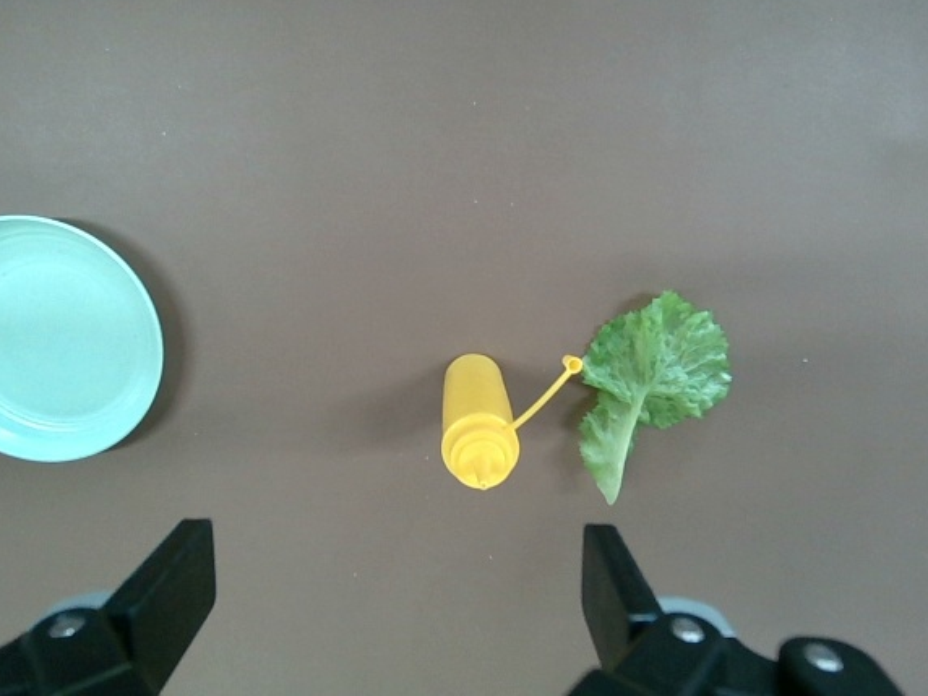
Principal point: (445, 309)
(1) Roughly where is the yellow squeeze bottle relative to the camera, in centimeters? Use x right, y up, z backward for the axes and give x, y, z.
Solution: (2.0, -7.9, -37.1)
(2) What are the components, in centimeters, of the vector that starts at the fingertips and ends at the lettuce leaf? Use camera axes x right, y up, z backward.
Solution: (17.8, 1.6, -33.3)
